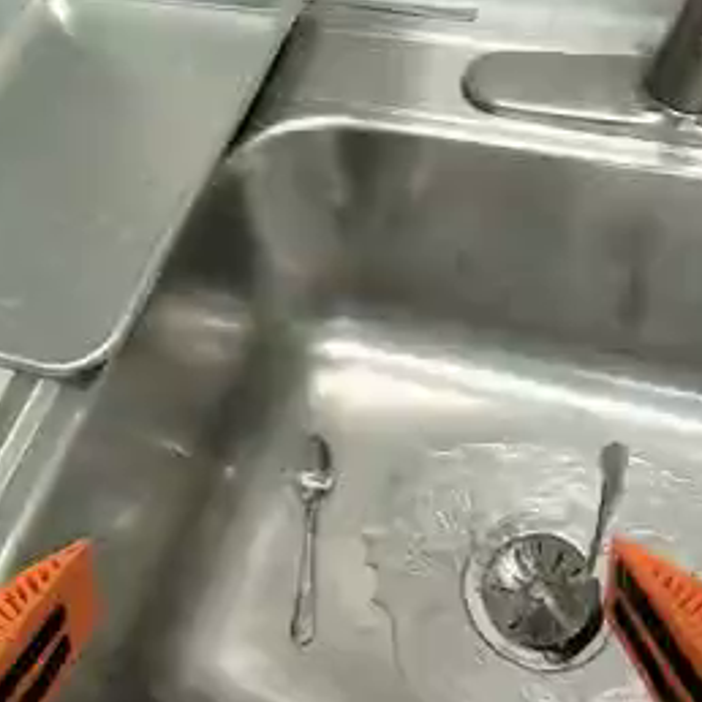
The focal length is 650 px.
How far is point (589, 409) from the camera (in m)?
0.523
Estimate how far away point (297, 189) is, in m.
0.441
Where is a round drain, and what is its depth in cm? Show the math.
Position in the image: (534, 613)
Edge pixels: (480, 632), (592, 576)
Apparent size = sqrt((592 - 480)^2 + (632 - 576)^2) = 125 px
True size ≈ 9.4 cm
Distance = focal length * true size / apparent size = 650 * 9.4 / 125 = 48.9 cm
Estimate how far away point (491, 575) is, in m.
0.494
